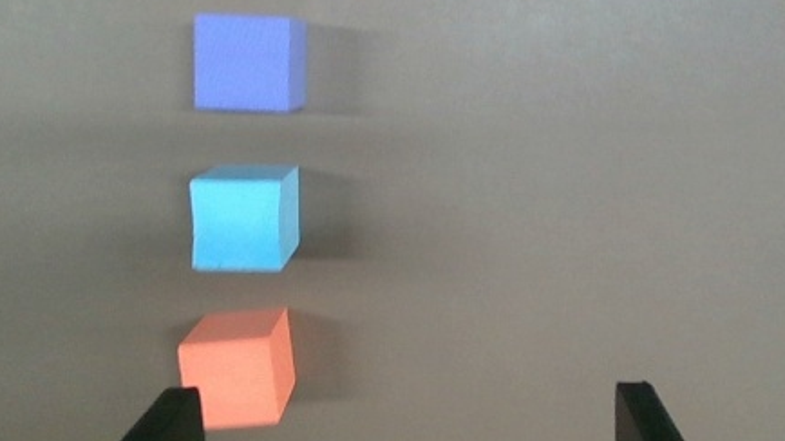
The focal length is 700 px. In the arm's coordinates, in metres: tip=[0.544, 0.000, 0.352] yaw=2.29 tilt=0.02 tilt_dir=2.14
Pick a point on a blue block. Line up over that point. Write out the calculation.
Blue block: pixel (245, 206)
Where the gripper would land: (429, 166)
Gap right in the image ≈ -0.119 m
Gap up in the image ≈ -0.014 m
Image right, in the arm's axes = (cos(yaw), sin(yaw)) = (cos(2.29), sin(2.29)) = (-0.659, 0.752)
Image up, in the arm's axes = (-sin(yaw), cos(yaw)) = (-0.752, -0.659)
Move = gap right × image right + gap up × image up = -0.119 × (-0.659, 0.752) + (-0.014) × (-0.752, -0.659) = (0.089, -0.080) m
Goal = tip + move = (0.544, 0.000) + (0.089, -0.080) = (0.633, -0.080) m
Distance to move = √(0.089² + (-0.080)²) = 0.120 m
Already lined up (within 0.02 m)? 0.120 ≥ 0.02, so no
